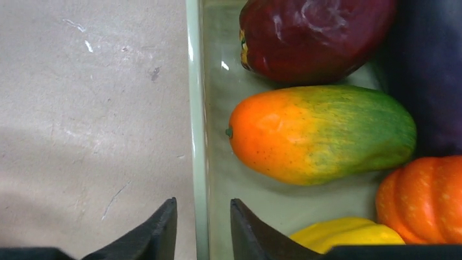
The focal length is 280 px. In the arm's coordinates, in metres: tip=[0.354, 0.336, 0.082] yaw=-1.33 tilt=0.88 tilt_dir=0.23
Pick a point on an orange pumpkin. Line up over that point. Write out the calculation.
Orange pumpkin: pixel (426, 196)
Where the gripper would land: (203, 200)
Error right in the image ≈ 0.121 m
Error up in the image ≈ 0.006 m
Image right, in the arm's axes = (cos(yaw), sin(yaw)) = (cos(-1.33), sin(-1.33)) = (0.238, -0.971)
Image up, in the arm's axes = (-sin(yaw), cos(yaw)) = (0.971, 0.238)
Move = error right · image right + error up · image up = 0.121 · (0.238, -0.971) + 0.006 · (0.971, 0.238) = (0.035, -0.116) m
Goal = tip + move = (0.354, 0.336) + (0.035, -0.116) = (0.389, 0.220) m
Distance to move = √(0.035² + (-0.116)²) = 0.121 m
Lined up to begin with (within 0.02 m)? 0.121 ≥ 0.02, so no
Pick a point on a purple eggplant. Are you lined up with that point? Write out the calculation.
Purple eggplant: pixel (426, 58)
Where the gripper would land: (203, 200)
Error right in the image ≈ 0.123 m
Error up in the image ≈ 0.083 m
Image right, in the arm's axes = (cos(yaw), sin(yaw)) = (cos(-1.33), sin(-1.33)) = (0.238, -0.971)
Image up, in the arm's axes = (-sin(yaw), cos(yaw)) = (0.971, 0.238)
Move = error right · image right + error up · image up = 0.123 · (0.238, -0.971) + 0.083 · (0.971, 0.238) = (0.110, -0.100) m
Goal = tip + move = (0.354, 0.336) + (0.110, -0.100) = (0.464, 0.236) m
Distance to move = √(0.110² + (-0.100)²) = 0.149 m
Lined up (within 0.02 m)? 0.149 ≥ 0.02, so no
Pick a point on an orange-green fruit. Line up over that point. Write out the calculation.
Orange-green fruit: pixel (314, 134)
Where the gripper would land: (203, 200)
Error right in the image ≈ 0.059 m
Error up in the image ≈ 0.040 m
Image right, in the arm's axes = (cos(yaw), sin(yaw)) = (cos(-1.33), sin(-1.33)) = (0.238, -0.971)
Image up, in the arm's axes = (-sin(yaw), cos(yaw)) = (0.971, 0.238)
Move = error right · image right + error up · image up = 0.059 · (0.238, -0.971) + 0.040 · (0.971, 0.238) = (0.053, -0.048) m
Goal = tip + move = (0.354, 0.336) + (0.053, -0.048) = (0.407, 0.288) m
Distance to move = √(0.053² + (-0.048)²) = 0.072 m
Lined up to begin with (within 0.02 m)? 0.072 ≥ 0.02, so no
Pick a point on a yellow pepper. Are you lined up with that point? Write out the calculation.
Yellow pepper: pixel (352, 230)
Where the gripper would land: (203, 200)
Error right in the image ≈ 0.090 m
Error up in the image ≈ -0.015 m
Image right, in the arm's axes = (cos(yaw), sin(yaw)) = (cos(-1.33), sin(-1.33)) = (0.238, -0.971)
Image up, in the arm's axes = (-sin(yaw), cos(yaw)) = (0.971, 0.238)
Move = error right · image right + error up · image up = 0.090 · (0.238, -0.971) + (-0.015) · (0.971, 0.238) = (0.007, -0.091) m
Goal = tip + move = (0.354, 0.336) + (0.007, -0.091) = (0.361, 0.245) m
Distance to move = √(0.007² + (-0.091)²) = 0.091 m
Lined up (within 0.02 m)? 0.091 ≥ 0.02, so no
